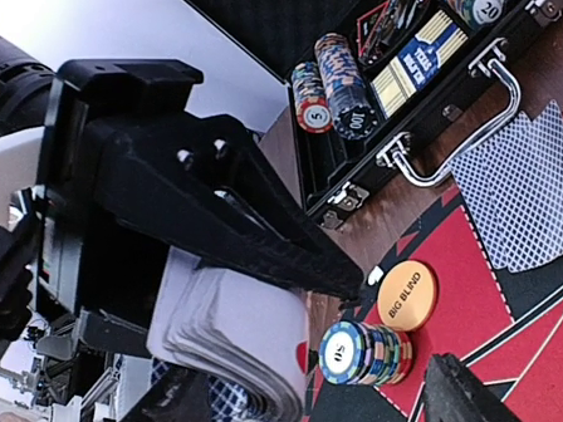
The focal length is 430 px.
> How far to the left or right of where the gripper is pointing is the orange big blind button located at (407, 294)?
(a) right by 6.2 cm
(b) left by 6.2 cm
(a) right by 6.2 cm
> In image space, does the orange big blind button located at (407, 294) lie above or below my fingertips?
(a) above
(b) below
(a) above
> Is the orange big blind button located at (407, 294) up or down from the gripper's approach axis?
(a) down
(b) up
(a) down
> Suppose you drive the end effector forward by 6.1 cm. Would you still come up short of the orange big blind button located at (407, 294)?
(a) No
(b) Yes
(b) Yes
